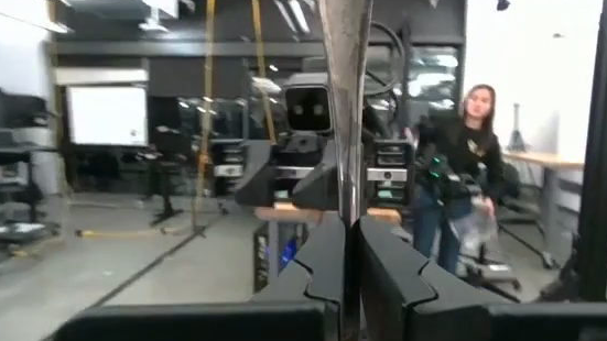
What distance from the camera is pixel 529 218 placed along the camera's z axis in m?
3.77

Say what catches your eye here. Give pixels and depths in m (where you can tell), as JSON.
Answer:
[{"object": "spoon", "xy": [345, 79]}, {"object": "person", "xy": [468, 167], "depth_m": 2.019}]

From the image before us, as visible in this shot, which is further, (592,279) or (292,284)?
(592,279)

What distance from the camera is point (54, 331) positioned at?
213.5 centimetres

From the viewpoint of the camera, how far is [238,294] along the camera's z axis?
2.63m

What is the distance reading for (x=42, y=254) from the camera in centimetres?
328.3

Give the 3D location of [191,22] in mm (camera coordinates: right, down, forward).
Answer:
(-1446, -1915, 4649)

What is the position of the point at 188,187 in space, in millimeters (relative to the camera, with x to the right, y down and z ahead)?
(-1548, 232, 4902)

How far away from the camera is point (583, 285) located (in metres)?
0.49

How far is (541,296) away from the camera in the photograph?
1.714 ft

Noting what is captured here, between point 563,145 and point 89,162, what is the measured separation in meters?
5.95

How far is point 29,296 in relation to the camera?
255.6 cm

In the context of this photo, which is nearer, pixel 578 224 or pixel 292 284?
pixel 292 284

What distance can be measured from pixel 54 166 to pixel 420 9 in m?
5.05

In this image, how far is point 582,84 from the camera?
11.454ft

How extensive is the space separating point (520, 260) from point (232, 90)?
12.425 ft

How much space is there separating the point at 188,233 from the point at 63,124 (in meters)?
2.56

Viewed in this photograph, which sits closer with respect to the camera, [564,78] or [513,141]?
[564,78]
